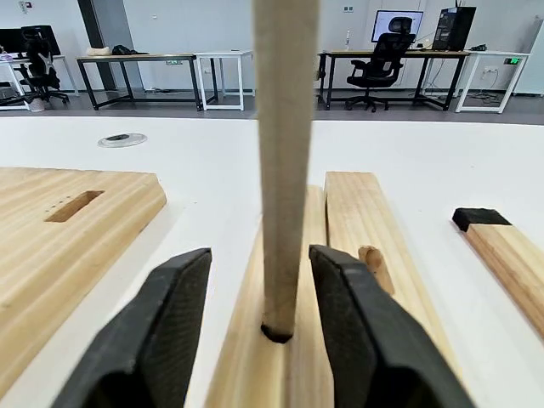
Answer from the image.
Range to pixel <328, 250>? (in millimetres) Digits only.
89
Is it the case that pixel <539, 247> lies farther from the camera than pixel <425, 198>? Answer yes or no.
no
does the camera sit more than 90 mm from pixel <480, 272>
Answer yes or no.
yes
Depth estimate for pixel <398, 307>, please. (in millimetres) Digits only.
60
What's the distance from my viewpoint to pixel <355, 131>? (in millimetres) Digits only.
421
